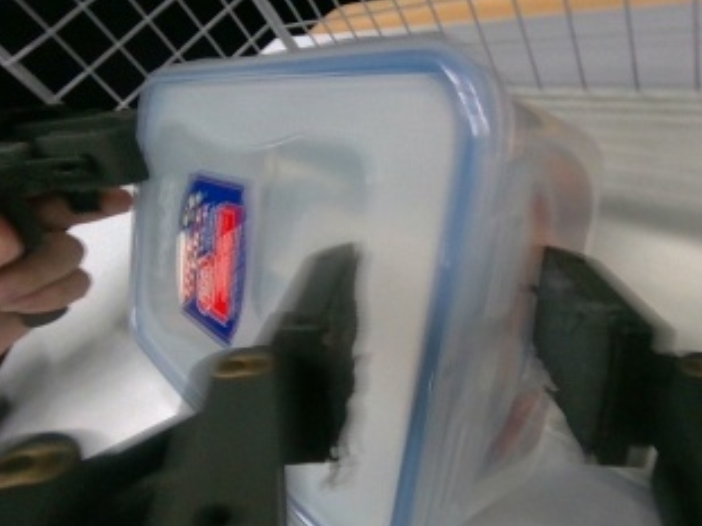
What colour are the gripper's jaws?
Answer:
Black or dark grey
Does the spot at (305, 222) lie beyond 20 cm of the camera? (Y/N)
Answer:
N
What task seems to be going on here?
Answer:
Gripping a plastic container
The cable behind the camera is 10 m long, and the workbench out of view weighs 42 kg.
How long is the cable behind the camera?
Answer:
10 m
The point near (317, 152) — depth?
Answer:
11.8 cm
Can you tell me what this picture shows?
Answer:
A close-up of dark gripper jaws around a clear plastic container with a blue-edged lid, with a wire grid behind it and a person's hand at the left.
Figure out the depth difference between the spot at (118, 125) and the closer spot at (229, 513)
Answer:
18.6 cm
